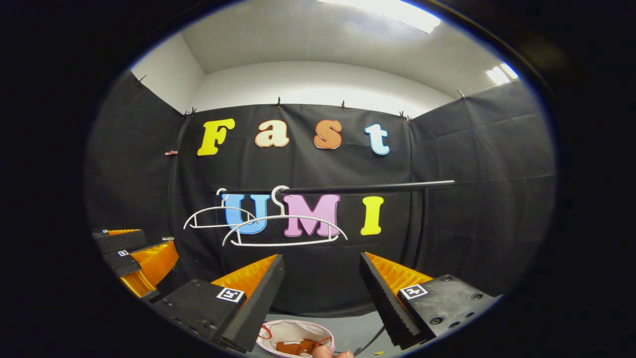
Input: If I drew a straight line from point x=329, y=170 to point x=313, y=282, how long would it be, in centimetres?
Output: roughly 83 centimetres
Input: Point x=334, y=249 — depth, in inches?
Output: roughly 35 inches
